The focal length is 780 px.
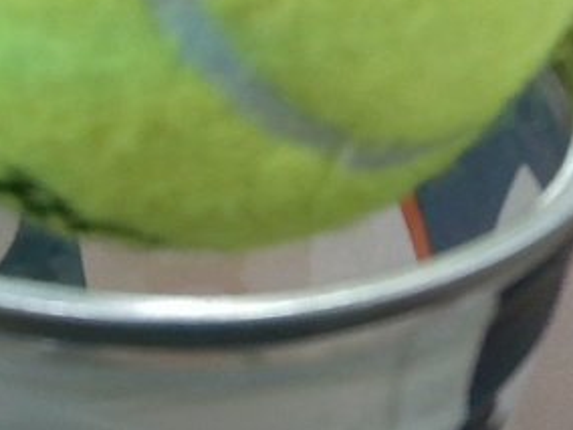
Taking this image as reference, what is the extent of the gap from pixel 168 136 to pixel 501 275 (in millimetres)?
29

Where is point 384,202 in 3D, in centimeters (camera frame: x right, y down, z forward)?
(1.0, -0.1, 8.2)

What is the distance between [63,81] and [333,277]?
0.10m

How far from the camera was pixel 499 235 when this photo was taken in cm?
6.4

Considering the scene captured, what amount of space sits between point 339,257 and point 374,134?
8.3 cm

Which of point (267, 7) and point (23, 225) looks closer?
point (267, 7)

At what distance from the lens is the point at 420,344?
0.206ft

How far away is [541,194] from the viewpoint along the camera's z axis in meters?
0.09

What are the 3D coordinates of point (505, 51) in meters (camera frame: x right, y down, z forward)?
(0.018, -0.013, 0.065)

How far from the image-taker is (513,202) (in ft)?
0.35

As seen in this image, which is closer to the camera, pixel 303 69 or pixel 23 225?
pixel 303 69

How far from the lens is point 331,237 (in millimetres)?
144

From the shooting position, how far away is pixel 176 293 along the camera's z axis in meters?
0.15

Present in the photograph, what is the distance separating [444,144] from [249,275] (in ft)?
0.28

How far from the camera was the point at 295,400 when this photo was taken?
61mm

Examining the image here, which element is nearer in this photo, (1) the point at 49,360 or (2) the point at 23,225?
(1) the point at 49,360

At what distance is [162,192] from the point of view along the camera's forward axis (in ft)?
0.21

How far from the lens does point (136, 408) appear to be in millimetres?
59

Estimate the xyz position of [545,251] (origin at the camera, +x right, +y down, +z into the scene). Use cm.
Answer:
(2.2, 0.3, 6.7)

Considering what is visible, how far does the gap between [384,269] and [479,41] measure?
8.0cm

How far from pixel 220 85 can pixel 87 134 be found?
0.035ft
